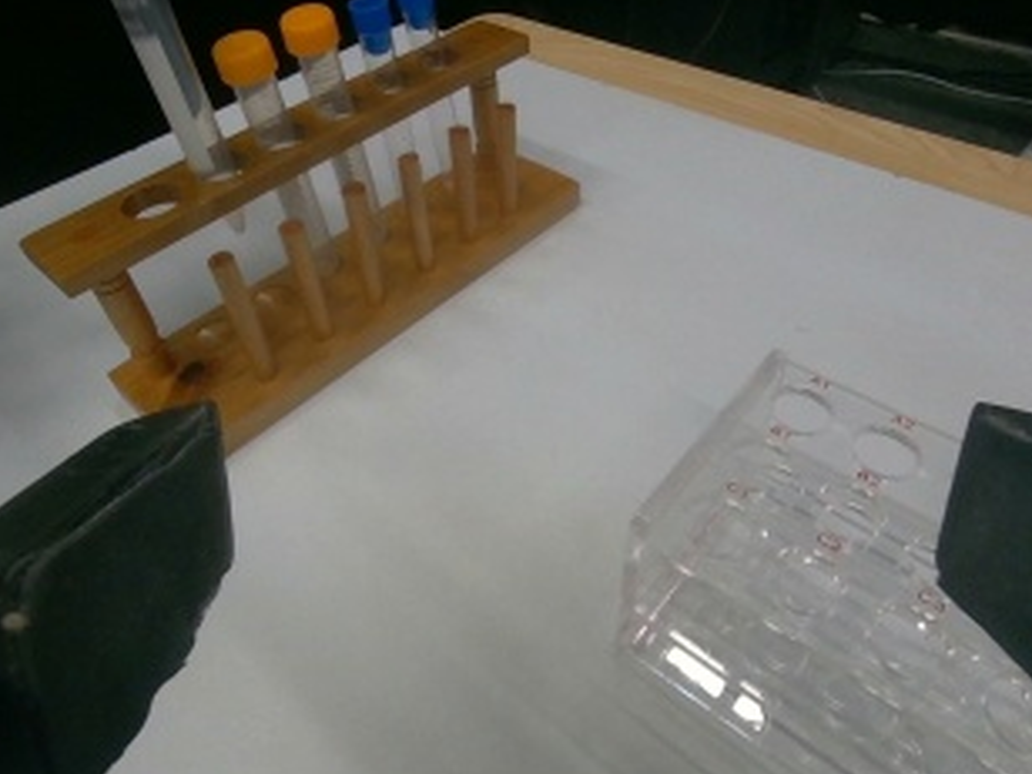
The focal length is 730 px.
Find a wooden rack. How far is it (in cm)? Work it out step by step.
Pixel: (293, 326)
Edges: (128, 343), (514, 150)
Size in pixels = sqrt((514 - 128)**2 + (343 - 150)**2) = 432 px
True size ~ 19.1 cm
Depth = focal length * true size / size in pixels = 730 * 19.1 / 432 = 32.3 cm
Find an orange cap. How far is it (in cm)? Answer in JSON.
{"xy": [309, 21], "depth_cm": 27.8}
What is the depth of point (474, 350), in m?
0.329
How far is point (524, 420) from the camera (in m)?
0.299
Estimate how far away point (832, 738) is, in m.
0.207
